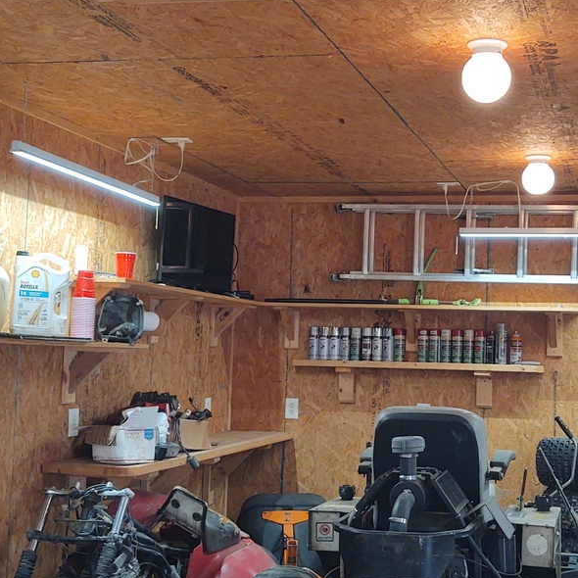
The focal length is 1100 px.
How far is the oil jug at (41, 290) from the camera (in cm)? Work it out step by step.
Opposite edges: (41, 253), (41, 336)
Actual span ≈ 31.8 cm
Span in pixels = 336 − 253 = 83 px
Depth = focal length × actual span / span in pixels = 1100 × 31.8 / 83 = 421.4 cm
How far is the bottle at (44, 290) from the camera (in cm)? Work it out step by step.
Opposite edges: (40, 253), (40, 336)
Actual span ≈ 31.9 cm
Span in pixels = 336 − 253 = 83 px
Depth = focal length × actual span / span in pixels = 1100 × 31.9 / 83 = 422.8 cm
